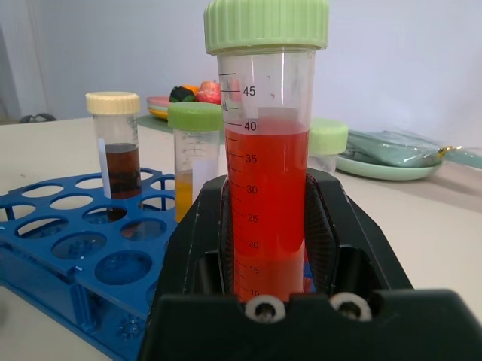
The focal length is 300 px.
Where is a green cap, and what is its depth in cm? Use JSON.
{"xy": [235, 22], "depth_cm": 6.9}
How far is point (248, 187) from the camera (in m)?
0.087
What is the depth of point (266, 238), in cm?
9.1
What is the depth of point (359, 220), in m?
0.070
